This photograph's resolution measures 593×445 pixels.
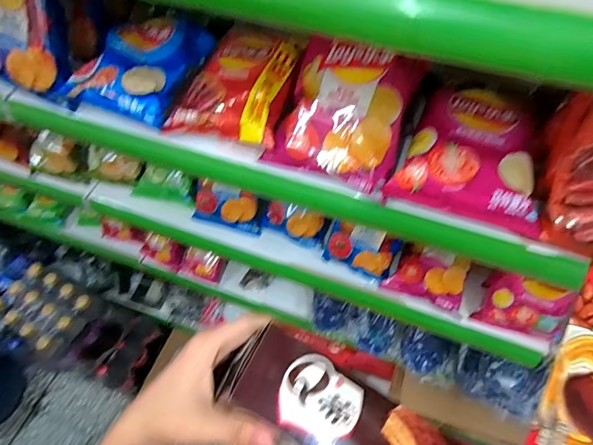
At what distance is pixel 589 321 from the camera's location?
211 millimetres

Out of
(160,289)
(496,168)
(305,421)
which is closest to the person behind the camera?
(305,421)

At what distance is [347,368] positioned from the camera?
44.65 inches

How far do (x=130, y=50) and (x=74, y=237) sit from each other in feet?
2.623

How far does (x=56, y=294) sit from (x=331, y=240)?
0.778 metres

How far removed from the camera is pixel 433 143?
0.441 metres

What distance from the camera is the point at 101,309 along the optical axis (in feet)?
3.525

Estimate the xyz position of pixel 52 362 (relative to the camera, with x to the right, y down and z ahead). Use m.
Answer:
(-0.652, 0.375, 1.049)

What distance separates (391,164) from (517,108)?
175 millimetres

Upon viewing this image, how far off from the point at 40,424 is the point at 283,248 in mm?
1181

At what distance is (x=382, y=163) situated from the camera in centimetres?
45.8

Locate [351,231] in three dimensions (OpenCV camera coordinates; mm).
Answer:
(93, 17, 663)

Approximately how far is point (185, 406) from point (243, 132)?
12.79 inches

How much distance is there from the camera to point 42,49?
1.742ft

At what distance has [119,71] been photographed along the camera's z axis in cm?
50.8

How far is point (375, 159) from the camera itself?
457 millimetres

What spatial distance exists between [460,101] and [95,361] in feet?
3.836

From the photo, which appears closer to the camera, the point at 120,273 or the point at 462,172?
the point at 462,172

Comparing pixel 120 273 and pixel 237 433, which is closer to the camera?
pixel 237 433

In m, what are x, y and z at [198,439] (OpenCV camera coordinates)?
(-0.063, 0.140, 0.251)

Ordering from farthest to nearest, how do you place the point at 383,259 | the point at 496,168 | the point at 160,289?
the point at 160,289, the point at 383,259, the point at 496,168

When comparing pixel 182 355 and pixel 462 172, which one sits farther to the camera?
pixel 462 172

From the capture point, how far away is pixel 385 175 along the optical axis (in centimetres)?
45.6
